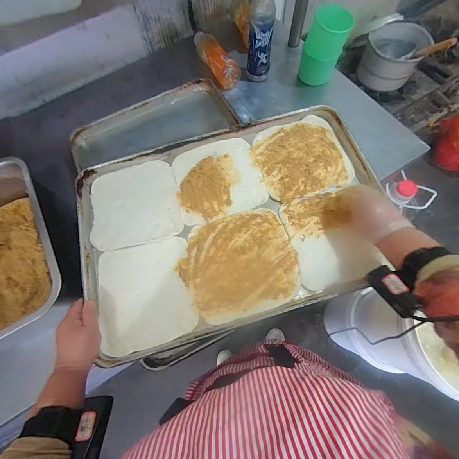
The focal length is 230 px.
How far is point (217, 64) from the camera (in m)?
0.689
